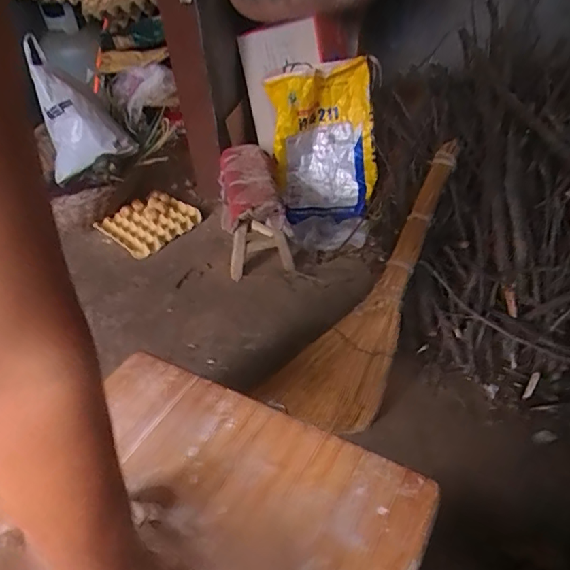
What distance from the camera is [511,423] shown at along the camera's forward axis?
110.9 cm

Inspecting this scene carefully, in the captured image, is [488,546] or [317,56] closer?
[488,546]

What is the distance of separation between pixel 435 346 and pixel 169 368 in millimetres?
833

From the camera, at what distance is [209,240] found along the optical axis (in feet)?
5.67

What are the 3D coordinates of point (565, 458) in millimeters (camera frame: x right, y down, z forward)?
(604, 372, 1039)

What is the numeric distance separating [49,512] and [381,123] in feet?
4.91

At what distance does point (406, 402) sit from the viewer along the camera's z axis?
3.919 ft

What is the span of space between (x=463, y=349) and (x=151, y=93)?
133.1cm

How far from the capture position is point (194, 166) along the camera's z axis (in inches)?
72.87

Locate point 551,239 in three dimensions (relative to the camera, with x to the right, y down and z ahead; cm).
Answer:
(68.7, -11.6, 124.3)

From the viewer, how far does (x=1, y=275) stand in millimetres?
221

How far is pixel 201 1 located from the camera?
1449 mm

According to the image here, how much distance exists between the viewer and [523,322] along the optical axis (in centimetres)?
114.9

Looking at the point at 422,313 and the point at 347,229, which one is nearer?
the point at 422,313

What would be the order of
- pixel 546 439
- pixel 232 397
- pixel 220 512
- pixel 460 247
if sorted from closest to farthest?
pixel 220 512 < pixel 232 397 < pixel 546 439 < pixel 460 247

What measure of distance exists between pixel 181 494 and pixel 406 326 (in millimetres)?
919

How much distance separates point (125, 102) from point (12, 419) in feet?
5.59

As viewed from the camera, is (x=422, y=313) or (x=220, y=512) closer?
(x=220, y=512)

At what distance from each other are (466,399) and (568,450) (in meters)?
0.23

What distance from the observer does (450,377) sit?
1.22 m

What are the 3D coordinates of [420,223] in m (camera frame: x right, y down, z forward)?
(0.339, -0.155, 1.212)

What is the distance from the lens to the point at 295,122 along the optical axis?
149.9 cm

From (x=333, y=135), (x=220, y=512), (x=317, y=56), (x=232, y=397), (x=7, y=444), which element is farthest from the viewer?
(x=333, y=135)
